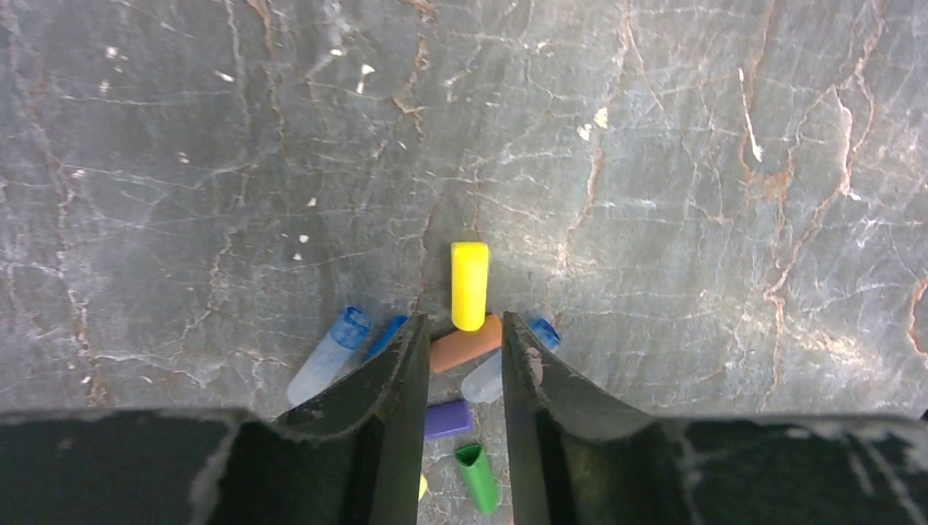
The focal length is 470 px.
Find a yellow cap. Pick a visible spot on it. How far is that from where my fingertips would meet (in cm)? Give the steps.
Where the fingertips would meet: pixel (465, 323), depth ≈ 14.9 cm
Yellow cap: pixel (468, 252), depth ≈ 16.2 cm
Forward = object depth - fingertip depth = 16.2 - 14.9 = 1.3 cm
Right of the fingertips ≈ 0.1 cm
Down from the fingertips ≈ -2.3 cm
Total distance = √(forward² + right² + down²) = √(1.3² + 0.1² + (-2.3)²) = 2.6 cm
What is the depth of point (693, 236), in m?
0.178
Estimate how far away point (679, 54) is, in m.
0.155
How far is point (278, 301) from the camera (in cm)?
17.3
